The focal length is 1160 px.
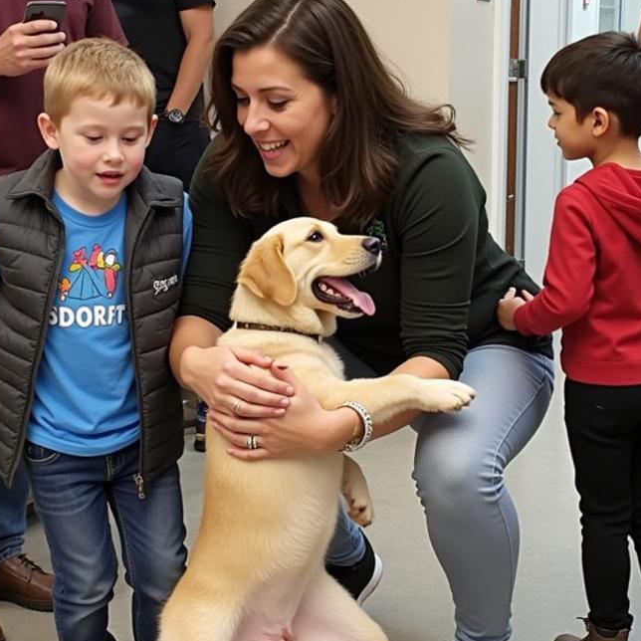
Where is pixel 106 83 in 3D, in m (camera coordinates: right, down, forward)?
(-0.32, -0.36, 1.72)

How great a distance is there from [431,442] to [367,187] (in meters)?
0.42

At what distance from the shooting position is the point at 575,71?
1992mm

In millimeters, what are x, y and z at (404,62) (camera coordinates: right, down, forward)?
(255, -781, 3475)

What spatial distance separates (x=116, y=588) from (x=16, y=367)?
0.79m

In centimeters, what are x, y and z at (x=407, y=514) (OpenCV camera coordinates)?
(21, 46, 279)

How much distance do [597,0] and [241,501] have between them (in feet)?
15.0

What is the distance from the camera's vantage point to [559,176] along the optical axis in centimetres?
519

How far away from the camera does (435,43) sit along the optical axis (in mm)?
3418

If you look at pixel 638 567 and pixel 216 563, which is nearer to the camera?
pixel 216 563

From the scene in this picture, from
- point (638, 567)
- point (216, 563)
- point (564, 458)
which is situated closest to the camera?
point (216, 563)

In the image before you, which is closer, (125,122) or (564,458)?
(125,122)

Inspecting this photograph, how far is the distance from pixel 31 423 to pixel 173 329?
0.27 meters

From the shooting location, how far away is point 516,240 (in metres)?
5.44

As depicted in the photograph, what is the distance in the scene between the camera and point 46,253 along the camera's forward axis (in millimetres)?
1765

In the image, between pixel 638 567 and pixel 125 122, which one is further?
pixel 638 567

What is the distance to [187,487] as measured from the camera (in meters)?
2.94

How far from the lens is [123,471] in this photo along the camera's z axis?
186cm

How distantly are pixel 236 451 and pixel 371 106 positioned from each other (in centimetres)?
59

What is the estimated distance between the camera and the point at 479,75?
12.2 feet

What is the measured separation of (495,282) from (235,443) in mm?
613

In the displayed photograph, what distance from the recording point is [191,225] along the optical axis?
6.41 feet

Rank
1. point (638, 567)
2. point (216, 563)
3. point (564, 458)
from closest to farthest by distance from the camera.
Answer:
1. point (216, 563)
2. point (638, 567)
3. point (564, 458)
